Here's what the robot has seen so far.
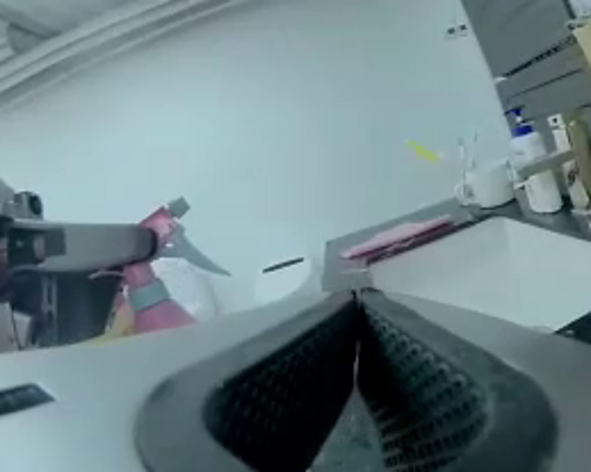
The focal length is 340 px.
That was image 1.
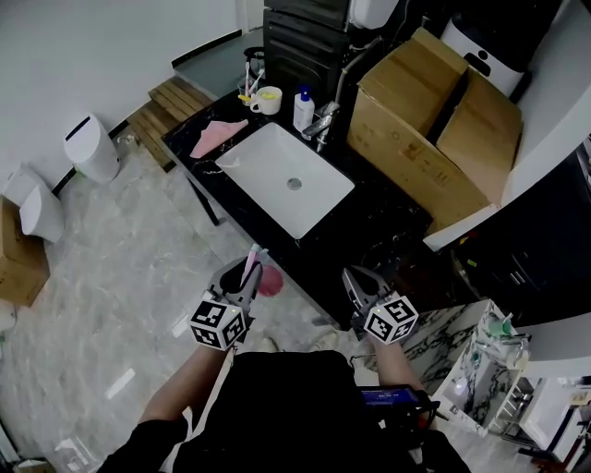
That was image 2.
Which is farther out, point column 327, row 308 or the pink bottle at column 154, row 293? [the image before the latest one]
The pink bottle at column 154, row 293
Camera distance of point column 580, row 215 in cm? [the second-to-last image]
Around 45 centimeters
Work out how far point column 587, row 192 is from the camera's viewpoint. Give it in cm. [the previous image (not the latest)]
Around 42 centimeters
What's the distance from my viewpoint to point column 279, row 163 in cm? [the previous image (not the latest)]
Around 269 centimeters
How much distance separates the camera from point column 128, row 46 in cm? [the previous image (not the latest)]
Around 257 centimeters
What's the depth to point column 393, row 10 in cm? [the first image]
Around 234 centimeters
